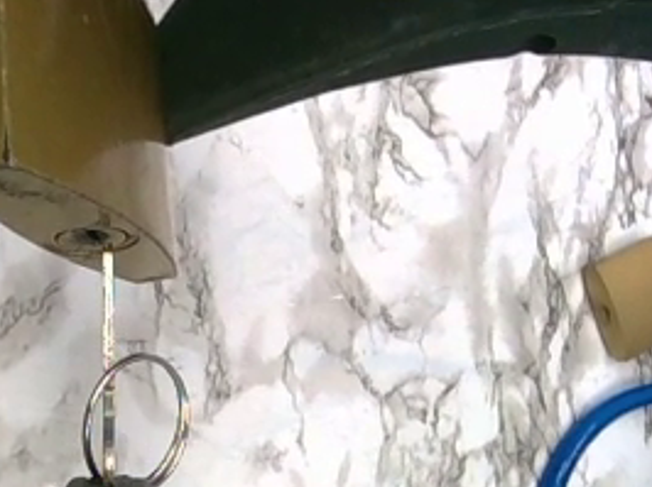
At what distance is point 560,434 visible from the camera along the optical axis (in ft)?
1.804

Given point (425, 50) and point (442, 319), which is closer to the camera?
point (425, 50)

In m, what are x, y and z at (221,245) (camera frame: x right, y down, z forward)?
(-0.051, 0.001, 0.468)

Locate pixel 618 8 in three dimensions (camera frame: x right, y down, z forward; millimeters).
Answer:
(48, -39, 179)

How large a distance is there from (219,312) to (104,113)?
322 mm

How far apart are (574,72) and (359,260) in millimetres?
171

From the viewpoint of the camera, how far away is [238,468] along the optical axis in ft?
1.511

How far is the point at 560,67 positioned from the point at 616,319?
0.462 feet

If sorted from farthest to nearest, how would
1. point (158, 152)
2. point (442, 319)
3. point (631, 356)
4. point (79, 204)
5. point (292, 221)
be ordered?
1. point (631, 356)
2. point (442, 319)
3. point (292, 221)
4. point (158, 152)
5. point (79, 204)

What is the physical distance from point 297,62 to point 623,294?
1.353 ft

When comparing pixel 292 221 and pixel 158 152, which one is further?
pixel 292 221

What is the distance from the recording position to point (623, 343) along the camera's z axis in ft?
1.833

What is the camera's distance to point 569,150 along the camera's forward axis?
56.8 centimetres

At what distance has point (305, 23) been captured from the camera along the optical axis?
185mm

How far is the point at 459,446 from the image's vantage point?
1.703ft

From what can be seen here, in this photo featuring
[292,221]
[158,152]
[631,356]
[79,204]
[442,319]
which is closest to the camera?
[79,204]

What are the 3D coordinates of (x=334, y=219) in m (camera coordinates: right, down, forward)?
(0.003, -0.011, 0.497)

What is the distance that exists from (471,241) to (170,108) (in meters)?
0.364

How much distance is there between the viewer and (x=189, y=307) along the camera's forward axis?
45.7 centimetres

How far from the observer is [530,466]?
0.539 metres

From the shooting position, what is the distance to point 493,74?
0.549m

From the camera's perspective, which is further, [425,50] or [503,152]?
[503,152]

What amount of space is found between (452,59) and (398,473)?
345mm
